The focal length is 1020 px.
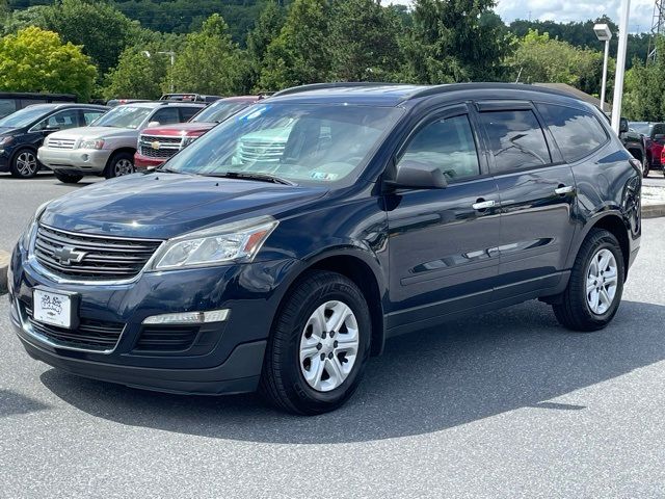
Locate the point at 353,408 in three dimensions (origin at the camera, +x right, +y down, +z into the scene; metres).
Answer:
(0.12, 0.87, 5.57)

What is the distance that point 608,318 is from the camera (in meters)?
7.73

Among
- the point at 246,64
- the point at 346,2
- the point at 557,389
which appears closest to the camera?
the point at 557,389

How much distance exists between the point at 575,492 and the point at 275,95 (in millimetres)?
3741

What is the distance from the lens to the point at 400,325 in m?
5.95

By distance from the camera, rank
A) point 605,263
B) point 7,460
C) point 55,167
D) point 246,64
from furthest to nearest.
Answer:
point 246,64
point 55,167
point 605,263
point 7,460

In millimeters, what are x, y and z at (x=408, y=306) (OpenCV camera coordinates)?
(445, 330, 5941)

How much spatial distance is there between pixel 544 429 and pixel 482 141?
2.10 meters

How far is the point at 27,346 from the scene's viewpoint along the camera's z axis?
17.8 ft

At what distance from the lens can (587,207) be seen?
739 centimetres

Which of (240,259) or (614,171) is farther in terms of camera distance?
(614,171)

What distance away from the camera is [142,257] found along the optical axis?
5000 millimetres

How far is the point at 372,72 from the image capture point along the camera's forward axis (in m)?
58.5

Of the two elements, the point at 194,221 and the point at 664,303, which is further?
the point at 664,303

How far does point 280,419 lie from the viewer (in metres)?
5.31

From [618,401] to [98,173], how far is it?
50.0ft

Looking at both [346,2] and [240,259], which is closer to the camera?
[240,259]

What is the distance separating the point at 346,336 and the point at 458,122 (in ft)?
5.76

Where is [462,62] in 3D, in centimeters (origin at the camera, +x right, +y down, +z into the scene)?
(590, -844, 4609)

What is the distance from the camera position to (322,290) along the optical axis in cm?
530

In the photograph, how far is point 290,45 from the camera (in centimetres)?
7719

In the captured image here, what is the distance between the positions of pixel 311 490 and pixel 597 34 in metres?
24.8

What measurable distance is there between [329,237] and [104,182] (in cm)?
158
